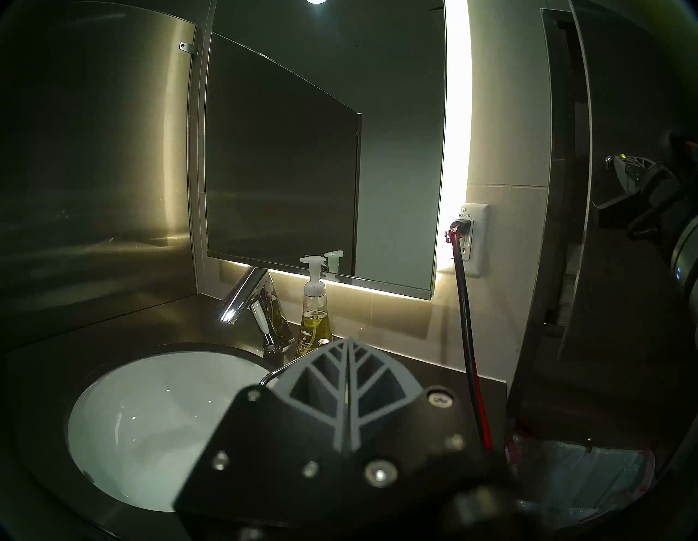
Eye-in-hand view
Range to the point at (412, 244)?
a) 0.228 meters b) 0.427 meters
b
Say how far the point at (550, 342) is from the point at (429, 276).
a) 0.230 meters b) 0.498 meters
a
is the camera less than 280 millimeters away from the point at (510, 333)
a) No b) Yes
a
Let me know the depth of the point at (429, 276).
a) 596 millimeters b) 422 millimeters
b
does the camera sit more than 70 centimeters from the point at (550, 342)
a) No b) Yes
a
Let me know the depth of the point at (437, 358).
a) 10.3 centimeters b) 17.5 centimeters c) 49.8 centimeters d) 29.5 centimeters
c
